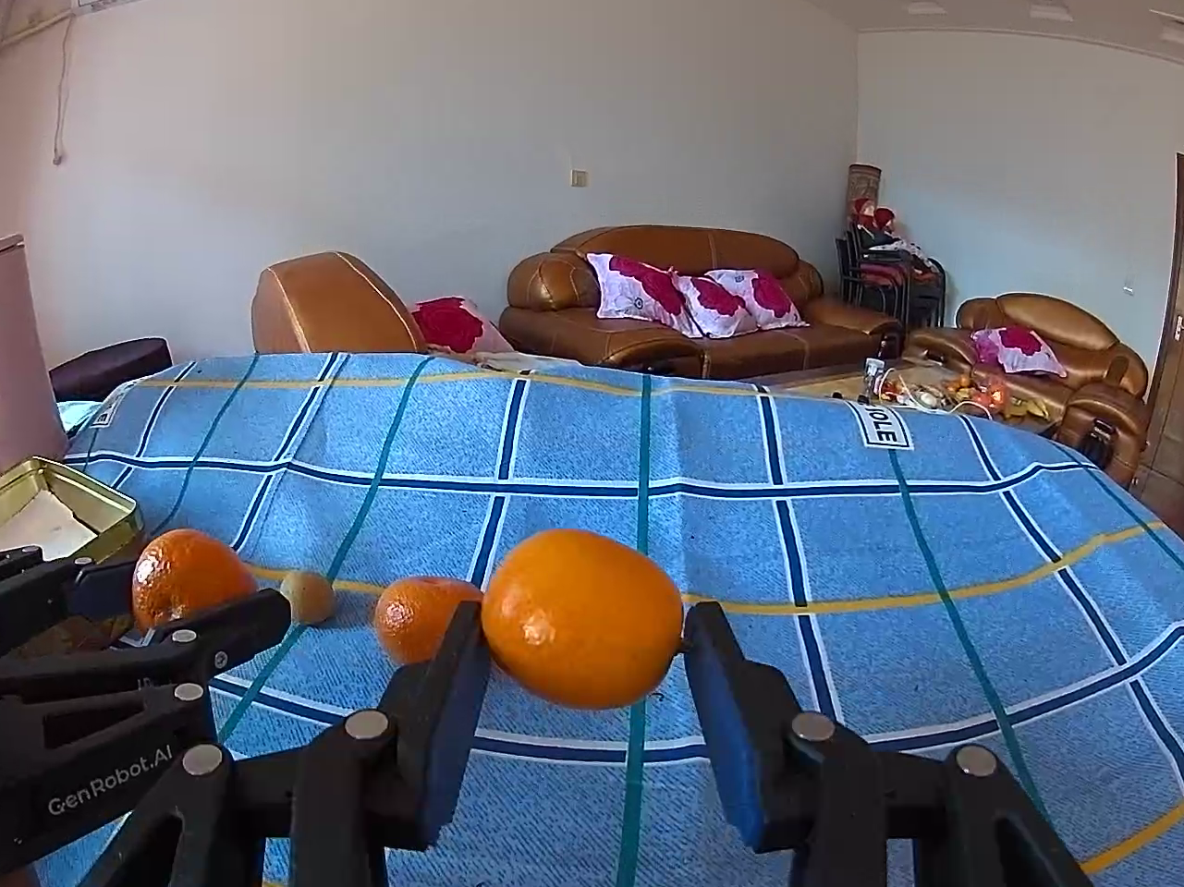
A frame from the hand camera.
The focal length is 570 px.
**Question:** For the blue checked cloth @ (945,582) and the mandarin @ (579,615), whose distance to the camera is larger?
A. the mandarin
B. the blue checked cloth
**Answer:** B.

**Question:** What's the as-the-crow-flies distance from the mandarin @ (579,615) to the blue checked cloth @ (945,582)?
A. 0.23 meters
B. 0.14 meters
**Answer:** A.

**Question:** Width of the mandarin @ (579,615) please.
A. 0.04 meters
B. 0.12 meters
C. 0.07 meters
**Answer:** A.

